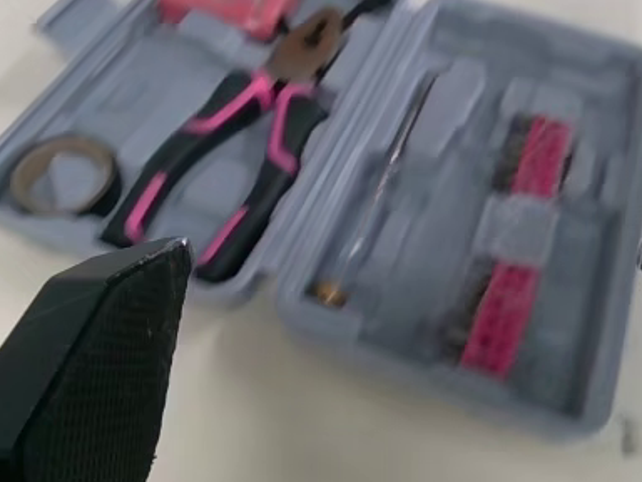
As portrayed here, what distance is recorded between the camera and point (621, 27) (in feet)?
1.097

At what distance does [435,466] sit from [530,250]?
86 mm

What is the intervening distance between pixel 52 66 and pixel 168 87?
62 mm

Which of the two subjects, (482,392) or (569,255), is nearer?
(482,392)

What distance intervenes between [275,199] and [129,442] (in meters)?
0.181

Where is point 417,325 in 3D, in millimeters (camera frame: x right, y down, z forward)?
(35, 30, 235)

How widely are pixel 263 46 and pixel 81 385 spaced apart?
262 millimetres

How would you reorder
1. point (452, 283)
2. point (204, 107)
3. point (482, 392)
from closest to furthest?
point (482, 392) < point (452, 283) < point (204, 107)

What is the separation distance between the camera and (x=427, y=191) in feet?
0.867

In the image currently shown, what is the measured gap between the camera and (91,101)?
0.287 m

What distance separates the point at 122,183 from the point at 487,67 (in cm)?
17.1

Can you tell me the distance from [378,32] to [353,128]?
2.48 inches

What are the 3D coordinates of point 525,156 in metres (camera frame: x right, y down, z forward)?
(0.085, -0.035, 0.268)

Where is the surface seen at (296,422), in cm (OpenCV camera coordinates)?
(-0.8, 6.0, 22.2)

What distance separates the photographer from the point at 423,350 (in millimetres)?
229

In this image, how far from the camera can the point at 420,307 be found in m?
0.239

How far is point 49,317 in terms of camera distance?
0.234 feet

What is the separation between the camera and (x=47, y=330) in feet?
0.227

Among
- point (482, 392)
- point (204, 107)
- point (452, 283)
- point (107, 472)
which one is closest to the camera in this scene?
point (107, 472)

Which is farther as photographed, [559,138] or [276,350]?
[559,138]

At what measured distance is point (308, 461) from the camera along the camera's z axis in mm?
216

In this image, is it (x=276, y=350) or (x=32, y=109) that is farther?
(x=32, y=109)

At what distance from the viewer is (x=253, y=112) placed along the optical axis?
0.926 feet
